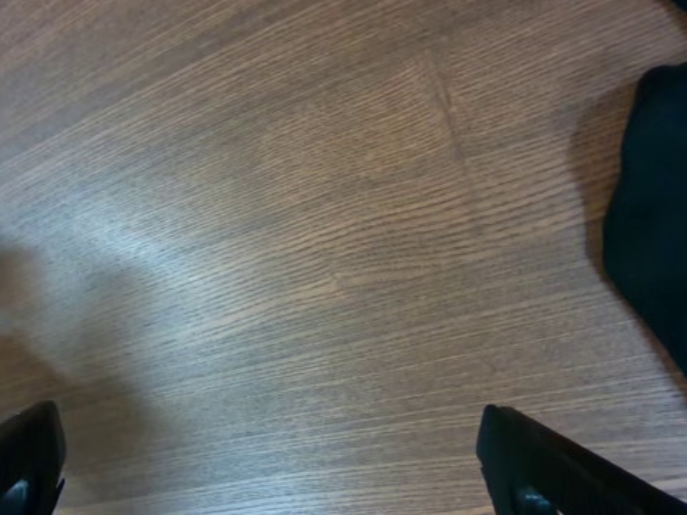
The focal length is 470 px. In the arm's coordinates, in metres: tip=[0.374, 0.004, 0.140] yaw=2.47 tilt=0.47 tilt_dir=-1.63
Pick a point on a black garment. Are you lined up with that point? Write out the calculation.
Black garment: pixel (676, 214)
Going straight down, the gripper lands at: (364, 309)
Error right in the picture: about 0.128 m
Error up in the picture: about 0.048 m
Picture right, in the arm's axes = (cos(yaw), sin(yaw)) = (cos(2.47), sin(2.47)) = (-0.783, 0.622)
Picture up, in the arm's axes = (-sin(yaw), cos(yaw)) = (-0.622, -0.783)
Move = error right * picture right + error up * picture up = 0.128 * (-0.783, 0.622) + 0.048 * (-0.622, -0.783) = (-0.130, 0.042) m
Target = tip + move = (0.374, 0.004) + (-0.130, 0.042) = (0.244, 0.046) m
Distance to move = sqrt((-0.130)^2 + 0.042^2) = 0.137 m
Lined up (within 0.02 m)? 0.137 >= 0.02, so no
